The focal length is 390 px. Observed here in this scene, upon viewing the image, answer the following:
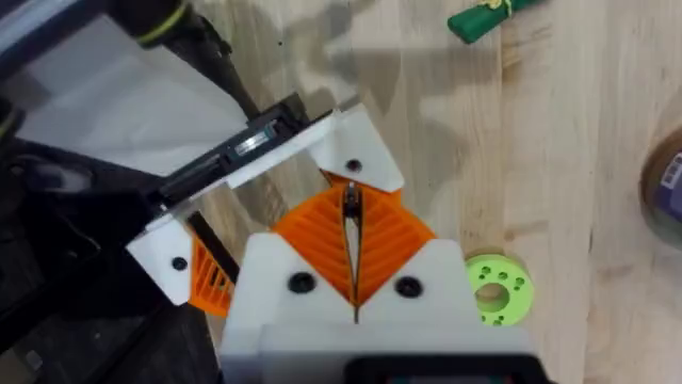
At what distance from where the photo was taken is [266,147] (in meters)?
0.213

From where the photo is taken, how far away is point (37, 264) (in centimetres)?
157.9

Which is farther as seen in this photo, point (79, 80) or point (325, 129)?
point (325, 129)

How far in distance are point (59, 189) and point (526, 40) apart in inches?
62.80

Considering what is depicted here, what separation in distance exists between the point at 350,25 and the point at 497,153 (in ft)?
0.635

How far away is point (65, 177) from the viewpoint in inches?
54.11

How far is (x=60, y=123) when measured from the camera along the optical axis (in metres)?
0.141

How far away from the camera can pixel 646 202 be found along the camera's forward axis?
1.296 ft

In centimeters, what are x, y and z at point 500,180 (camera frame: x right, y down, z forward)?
(16.0, -0.6, 40.5)

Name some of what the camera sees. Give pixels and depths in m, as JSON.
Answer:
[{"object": "vegetable", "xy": [485, 17], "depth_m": 0.343}]

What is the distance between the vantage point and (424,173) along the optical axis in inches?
16.05

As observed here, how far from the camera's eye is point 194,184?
223mm

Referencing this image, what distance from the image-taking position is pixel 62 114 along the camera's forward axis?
138mm

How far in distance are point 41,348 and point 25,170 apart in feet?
2.917

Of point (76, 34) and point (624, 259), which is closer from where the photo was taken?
point (76, 34)

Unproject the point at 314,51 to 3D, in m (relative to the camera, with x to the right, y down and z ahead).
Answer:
(-0.030, -0.131, 0.380)

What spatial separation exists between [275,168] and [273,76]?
0.310 ft
